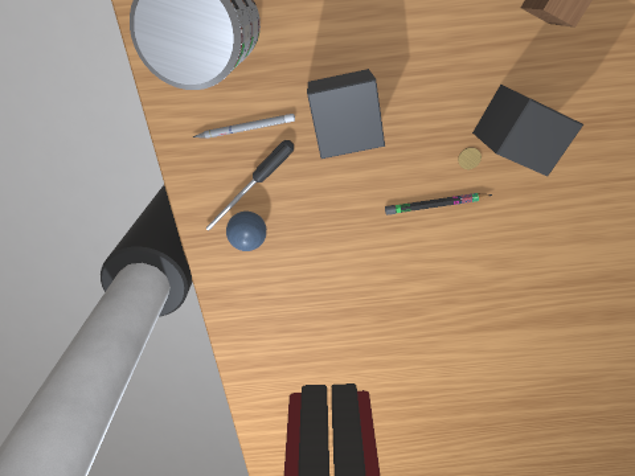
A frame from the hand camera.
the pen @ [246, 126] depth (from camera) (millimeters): 411
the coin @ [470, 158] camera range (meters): 0.432
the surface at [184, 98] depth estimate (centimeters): 40.6
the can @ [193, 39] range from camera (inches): 10.6
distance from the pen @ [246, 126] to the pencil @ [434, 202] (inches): 7.7
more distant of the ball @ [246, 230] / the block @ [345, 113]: ball
